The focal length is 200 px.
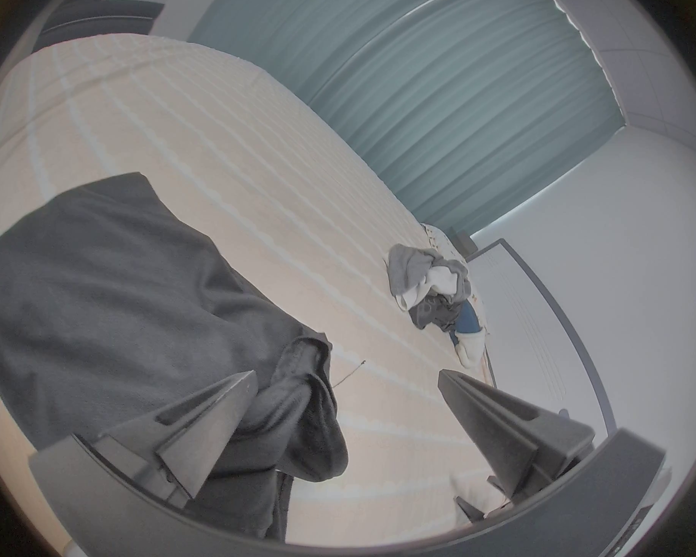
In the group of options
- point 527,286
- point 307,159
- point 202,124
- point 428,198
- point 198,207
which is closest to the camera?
point 198,207

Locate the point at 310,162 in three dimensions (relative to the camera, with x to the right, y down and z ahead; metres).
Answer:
(-0.097, -0.302, 0.465)

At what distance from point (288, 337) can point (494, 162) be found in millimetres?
1818

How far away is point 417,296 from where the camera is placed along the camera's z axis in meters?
0.417

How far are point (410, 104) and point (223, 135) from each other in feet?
4.756

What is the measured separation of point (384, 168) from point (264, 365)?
160.7 centimetres

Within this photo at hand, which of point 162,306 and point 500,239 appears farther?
point 500,239

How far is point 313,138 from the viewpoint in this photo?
1.996ft

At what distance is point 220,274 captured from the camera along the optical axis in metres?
0.148

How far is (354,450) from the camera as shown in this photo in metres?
0.170

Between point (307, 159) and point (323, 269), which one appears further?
point (307, 159)

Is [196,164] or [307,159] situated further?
[307,159]

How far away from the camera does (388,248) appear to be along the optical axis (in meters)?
0.533

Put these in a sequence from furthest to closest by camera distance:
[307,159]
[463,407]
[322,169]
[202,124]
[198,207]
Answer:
[322,169]
[307,159]
[202,124]
[198,207]
[463,407]

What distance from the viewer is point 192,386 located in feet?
0.328

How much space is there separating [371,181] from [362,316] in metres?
0.800

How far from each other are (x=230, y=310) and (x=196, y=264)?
47 mm

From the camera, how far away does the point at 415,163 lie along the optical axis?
1.342m

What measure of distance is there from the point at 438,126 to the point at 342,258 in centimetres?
149.0

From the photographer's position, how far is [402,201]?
5.065 feet

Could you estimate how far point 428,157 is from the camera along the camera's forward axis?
1.294 metres

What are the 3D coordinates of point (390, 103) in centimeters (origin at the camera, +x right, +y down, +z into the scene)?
(30.9, -124.6, 111.1)

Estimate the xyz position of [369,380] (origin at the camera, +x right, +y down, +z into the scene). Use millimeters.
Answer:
(28, 133, 240)
